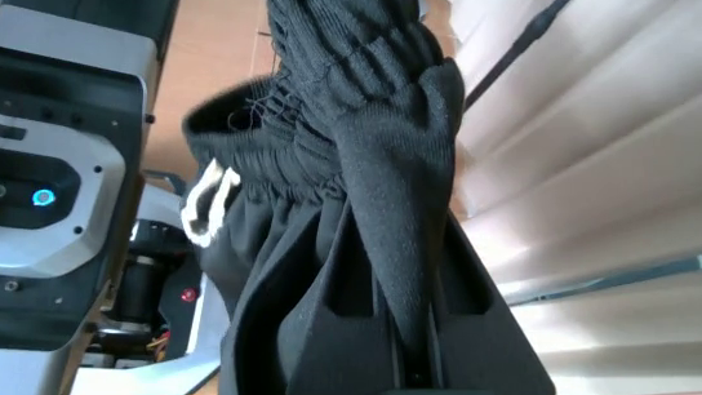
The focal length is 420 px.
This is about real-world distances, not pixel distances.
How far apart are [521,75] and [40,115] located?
115.6 cm

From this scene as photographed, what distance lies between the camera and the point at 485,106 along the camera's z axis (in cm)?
138.2

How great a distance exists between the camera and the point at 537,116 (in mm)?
1133

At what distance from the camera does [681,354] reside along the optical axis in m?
0.65

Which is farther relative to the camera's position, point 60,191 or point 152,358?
point 152,358

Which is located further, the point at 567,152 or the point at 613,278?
the point at 567,152

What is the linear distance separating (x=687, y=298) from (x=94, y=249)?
825mm

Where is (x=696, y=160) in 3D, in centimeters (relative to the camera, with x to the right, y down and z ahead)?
(61.1, -6.5, 70.5)

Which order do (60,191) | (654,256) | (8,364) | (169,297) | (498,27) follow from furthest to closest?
(498,27) > (169,297) > (654,256) > (60,191) > (8,364)

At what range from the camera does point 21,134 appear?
39.2 cm

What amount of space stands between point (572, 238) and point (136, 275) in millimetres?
1059

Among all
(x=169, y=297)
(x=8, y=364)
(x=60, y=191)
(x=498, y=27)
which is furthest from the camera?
(x=498, y=27)

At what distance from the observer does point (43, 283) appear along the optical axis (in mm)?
369

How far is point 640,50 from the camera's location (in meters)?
0.79

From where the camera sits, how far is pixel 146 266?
0.99 m

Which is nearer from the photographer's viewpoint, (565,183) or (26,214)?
(26,214)

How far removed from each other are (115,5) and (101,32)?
39mm

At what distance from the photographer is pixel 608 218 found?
90.1cm

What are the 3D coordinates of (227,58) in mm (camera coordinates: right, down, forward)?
(-430, -485, 1454)

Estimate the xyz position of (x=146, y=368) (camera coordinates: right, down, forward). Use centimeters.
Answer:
(-44.0, 36.8, 88.3)

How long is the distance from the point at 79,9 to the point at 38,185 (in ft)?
0.62

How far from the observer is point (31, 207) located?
38.5 cm

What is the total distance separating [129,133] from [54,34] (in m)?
0.12
